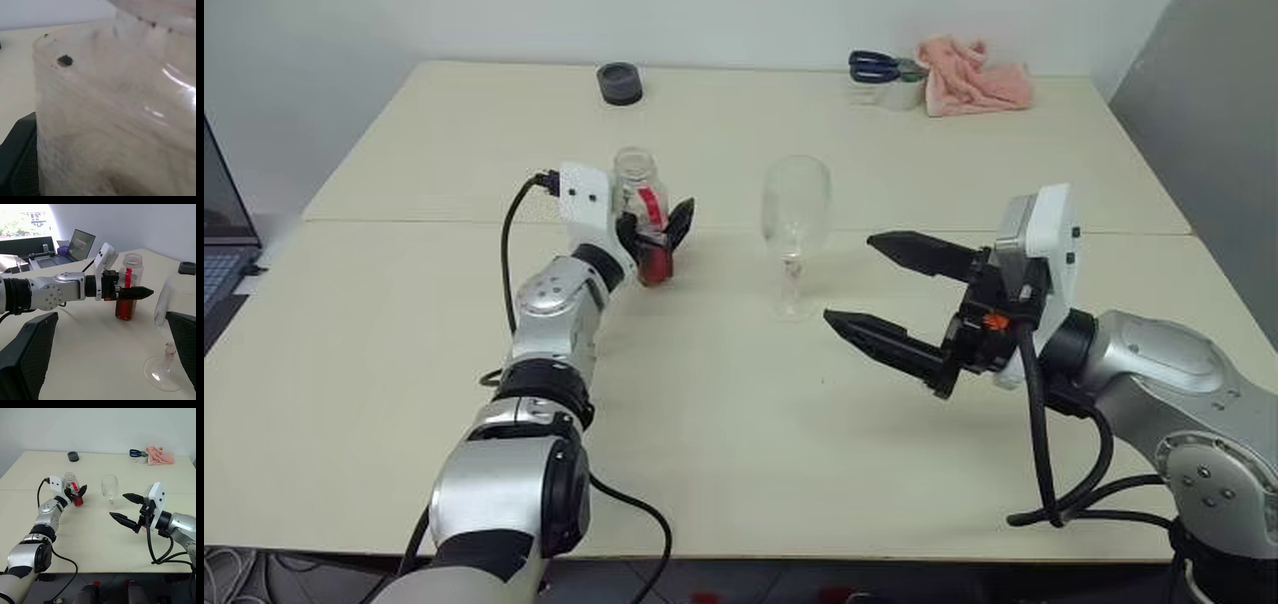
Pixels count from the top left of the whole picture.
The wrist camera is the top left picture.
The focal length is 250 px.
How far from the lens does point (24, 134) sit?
0.240 feet

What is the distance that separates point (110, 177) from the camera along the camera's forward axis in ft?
0.237

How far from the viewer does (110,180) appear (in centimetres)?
7.2

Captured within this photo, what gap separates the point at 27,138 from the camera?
0.235ft

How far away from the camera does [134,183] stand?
84 millimetres

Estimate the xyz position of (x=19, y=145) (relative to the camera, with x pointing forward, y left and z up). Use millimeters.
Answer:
(70, 21, -13)

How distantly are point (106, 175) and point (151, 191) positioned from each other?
0.058ft

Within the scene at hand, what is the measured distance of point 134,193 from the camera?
0.072 m

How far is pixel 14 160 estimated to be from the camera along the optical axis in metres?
0.066

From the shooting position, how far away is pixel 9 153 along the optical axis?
68 millimetres

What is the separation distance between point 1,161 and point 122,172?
0.036 metres

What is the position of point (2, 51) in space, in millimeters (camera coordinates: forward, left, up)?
(370, 134, 67)
